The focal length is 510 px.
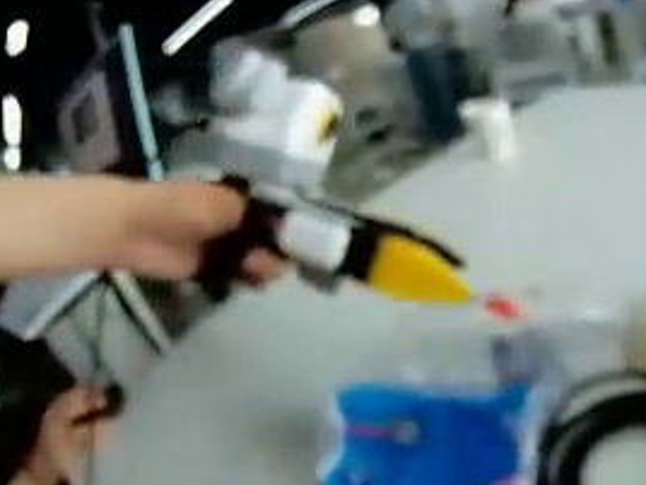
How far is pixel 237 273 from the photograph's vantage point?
0.332 m

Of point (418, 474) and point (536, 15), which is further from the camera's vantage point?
point (536, 15)

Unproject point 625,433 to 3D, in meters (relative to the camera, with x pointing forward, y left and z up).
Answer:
(0.228, -0.162, -0.101)

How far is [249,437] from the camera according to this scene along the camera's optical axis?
1.266 feet

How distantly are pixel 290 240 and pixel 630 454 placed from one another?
209mm

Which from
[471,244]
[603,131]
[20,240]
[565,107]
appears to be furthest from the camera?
[565,107]

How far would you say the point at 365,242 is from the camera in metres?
0.243

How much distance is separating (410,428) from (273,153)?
175 millimetres

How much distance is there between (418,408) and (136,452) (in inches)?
12.10

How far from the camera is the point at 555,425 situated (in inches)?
9.82

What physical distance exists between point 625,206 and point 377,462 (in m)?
0.375

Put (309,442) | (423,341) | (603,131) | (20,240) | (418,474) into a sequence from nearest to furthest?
(20,240) → (418,474) → (309,442) → (423,341) → (603,131)

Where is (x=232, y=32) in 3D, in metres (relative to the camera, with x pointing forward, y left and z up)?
(5.599, 1.154, 2.446)

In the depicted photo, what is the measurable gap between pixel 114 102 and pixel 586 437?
67.0cm

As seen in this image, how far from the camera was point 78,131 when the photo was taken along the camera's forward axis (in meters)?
0.771

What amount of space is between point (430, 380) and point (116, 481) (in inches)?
12.09

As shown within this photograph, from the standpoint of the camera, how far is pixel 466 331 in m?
0.387

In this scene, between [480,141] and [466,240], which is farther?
[480,141]

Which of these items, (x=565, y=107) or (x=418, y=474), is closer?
(x=418, y=474)

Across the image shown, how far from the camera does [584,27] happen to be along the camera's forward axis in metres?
2.856

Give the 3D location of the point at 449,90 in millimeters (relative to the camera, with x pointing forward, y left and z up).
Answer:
(3362, -811, 1067)

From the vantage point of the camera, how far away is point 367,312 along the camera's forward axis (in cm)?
48.2

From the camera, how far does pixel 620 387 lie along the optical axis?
0.257m
